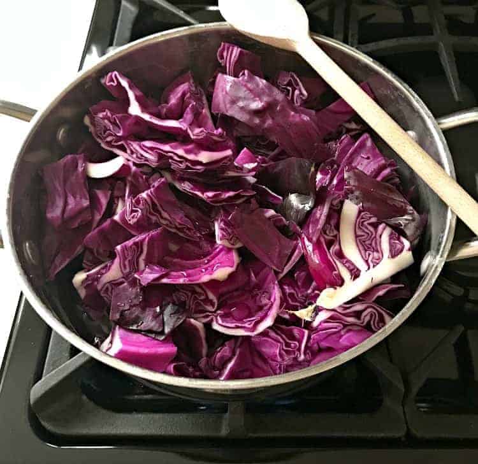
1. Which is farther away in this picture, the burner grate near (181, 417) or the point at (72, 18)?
point at (72, 18)
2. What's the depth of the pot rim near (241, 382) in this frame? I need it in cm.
54.4
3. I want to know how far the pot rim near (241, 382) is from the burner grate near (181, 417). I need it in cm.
7.8
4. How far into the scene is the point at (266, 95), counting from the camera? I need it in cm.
69.7
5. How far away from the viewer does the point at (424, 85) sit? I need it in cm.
76.0
